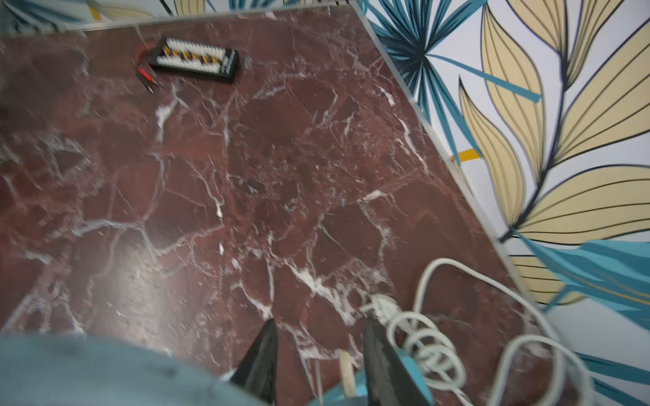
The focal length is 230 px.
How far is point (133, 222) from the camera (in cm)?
31.8
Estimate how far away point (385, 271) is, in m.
0.34
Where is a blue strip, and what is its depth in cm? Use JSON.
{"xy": [499, 82], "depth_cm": 34.4}
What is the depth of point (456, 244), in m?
0.37
